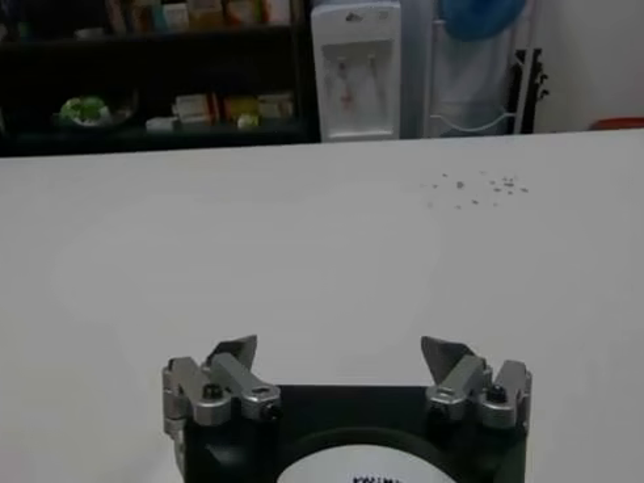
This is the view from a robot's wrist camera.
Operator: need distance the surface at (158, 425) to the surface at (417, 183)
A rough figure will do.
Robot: approx. 39 centimetres
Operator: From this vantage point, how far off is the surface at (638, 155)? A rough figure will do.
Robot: approx. 54 centimetres
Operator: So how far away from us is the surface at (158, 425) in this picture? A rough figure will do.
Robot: approx. 28 centimetres
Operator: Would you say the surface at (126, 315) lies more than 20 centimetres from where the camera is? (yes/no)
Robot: yes
